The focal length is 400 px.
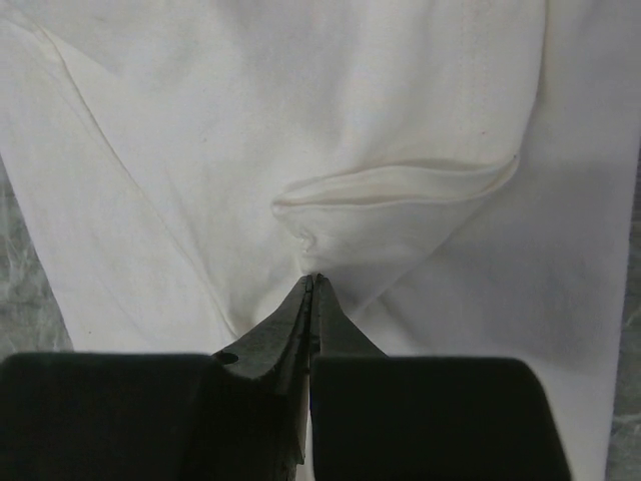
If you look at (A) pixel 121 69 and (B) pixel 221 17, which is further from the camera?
(A) pixel 121 69

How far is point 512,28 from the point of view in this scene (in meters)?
0.111

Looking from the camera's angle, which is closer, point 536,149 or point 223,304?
point 536,149

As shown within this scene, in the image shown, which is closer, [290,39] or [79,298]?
[290,39]

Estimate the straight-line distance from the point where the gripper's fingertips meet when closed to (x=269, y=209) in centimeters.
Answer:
3.4

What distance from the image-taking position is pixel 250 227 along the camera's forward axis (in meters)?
0.153

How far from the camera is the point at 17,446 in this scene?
0.030 m

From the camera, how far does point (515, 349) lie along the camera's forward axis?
0.466 feet

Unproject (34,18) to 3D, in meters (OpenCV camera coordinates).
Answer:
(-0.110, -0.082, 0.146)

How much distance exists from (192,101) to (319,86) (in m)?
0.049

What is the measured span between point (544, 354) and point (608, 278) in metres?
0.034

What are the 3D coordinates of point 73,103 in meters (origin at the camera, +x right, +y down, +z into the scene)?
(-0.104, -0.055, 0.159)

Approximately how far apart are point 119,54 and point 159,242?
7.4cm

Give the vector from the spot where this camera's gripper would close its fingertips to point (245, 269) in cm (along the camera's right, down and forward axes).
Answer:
(-2.8, -0.6, 1.0)

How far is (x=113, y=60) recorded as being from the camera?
0.478ft

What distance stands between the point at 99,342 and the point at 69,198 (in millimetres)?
75

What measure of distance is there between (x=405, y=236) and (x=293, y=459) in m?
0.081

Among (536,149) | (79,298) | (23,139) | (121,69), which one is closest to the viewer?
(536,149)

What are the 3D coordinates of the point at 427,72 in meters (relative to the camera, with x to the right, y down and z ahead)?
(0.030, -0.050, 0.119)

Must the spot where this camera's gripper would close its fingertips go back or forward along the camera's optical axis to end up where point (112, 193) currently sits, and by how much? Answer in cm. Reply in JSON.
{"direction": "forward", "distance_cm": 2.0}

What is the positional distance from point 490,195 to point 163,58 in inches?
4.78

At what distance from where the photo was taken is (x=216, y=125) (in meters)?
0.144

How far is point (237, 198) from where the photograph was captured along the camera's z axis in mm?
151

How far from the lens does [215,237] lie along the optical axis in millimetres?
158

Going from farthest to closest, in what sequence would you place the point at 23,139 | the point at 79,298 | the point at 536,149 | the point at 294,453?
1. the point at 79,298
2. the point at 23,139
3. the point at 536,149
4. the point at 294,453

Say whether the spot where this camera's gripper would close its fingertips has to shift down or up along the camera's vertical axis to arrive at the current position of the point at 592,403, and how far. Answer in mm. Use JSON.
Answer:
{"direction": "down", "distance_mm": 41}

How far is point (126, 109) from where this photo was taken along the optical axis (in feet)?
0.505
